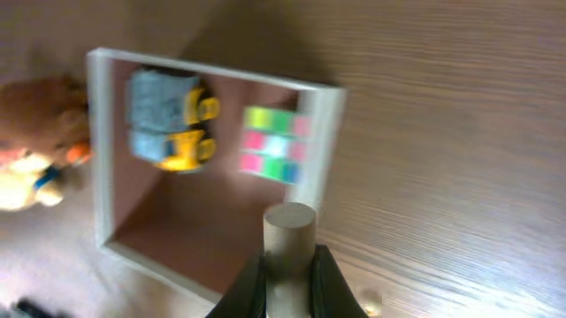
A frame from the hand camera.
Input: Which is nearer to us in this shot, the beige cylinder near (289,231) or point (110,247)?
Output: The beige cylinder near (289,231)
Input: how far past point (367,244) is point (187,192), depth-wise
[inches]
Output: 2.8 inches
Input: Quick one: point (348,303) nearer the lens than point (379,271)? Reply YES or NO.
Output: YES
Input: Please tell me the depth of point (293,56) as seen from the camera. [inches]
Output: 10.4 inches
Input: What depth does the camera see point (136,75) at (inches)?
Output: 9.9 inches
Input: What is the direct line distance between point (379,271) and the beige cylinder near (289,231) (inches)?
Output: 9.3 inches
